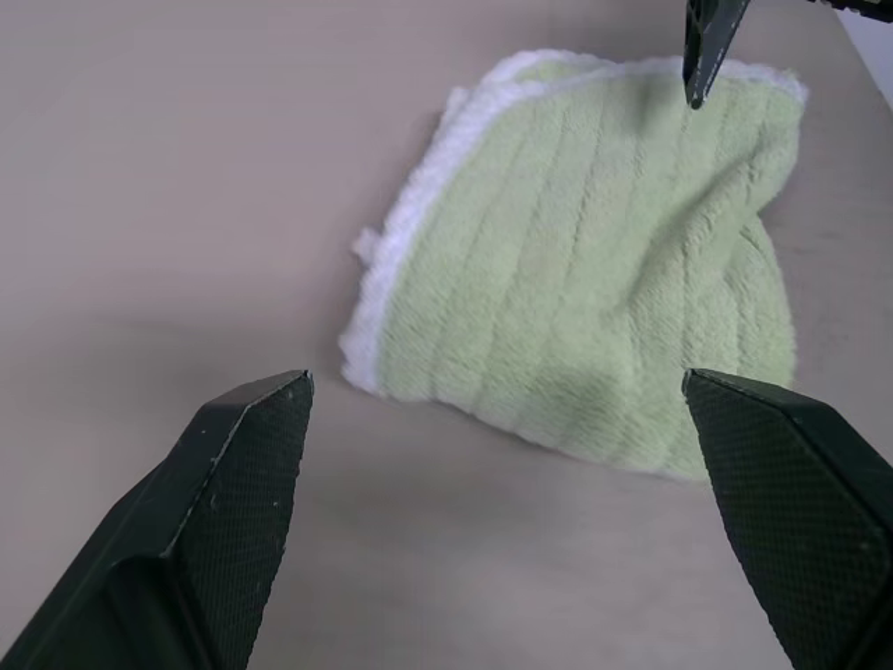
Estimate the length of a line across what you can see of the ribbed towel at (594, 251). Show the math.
True span ~ 13.2 cm
Opposite edges: (387, 218), (783, 282)
Apparent span = sqrt((783 - 387)**2 + (282 - 218)**2) = 401 px
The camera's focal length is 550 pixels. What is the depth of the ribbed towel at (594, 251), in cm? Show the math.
Depth = focal length * true span / apparent span = 550 * 13.2 / 401 = 18.1 cm
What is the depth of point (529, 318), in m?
0.168
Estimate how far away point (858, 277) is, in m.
0.203
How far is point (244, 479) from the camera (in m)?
0.072
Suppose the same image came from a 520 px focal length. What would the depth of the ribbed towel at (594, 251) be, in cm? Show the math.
Depth = focal length * true span / apparent span = 520 * 13.2 / 401 = 17.1 cm
